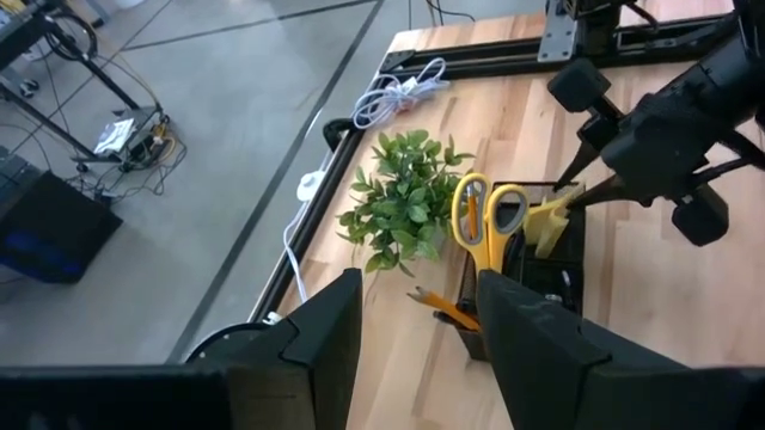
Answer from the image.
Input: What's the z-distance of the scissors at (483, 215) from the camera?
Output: 36.5 cm
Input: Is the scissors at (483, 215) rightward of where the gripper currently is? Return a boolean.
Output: true
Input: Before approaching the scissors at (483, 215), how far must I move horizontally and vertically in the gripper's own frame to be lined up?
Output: 8.1 cm right, then 6.6 cm down
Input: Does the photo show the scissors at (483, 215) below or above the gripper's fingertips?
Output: above
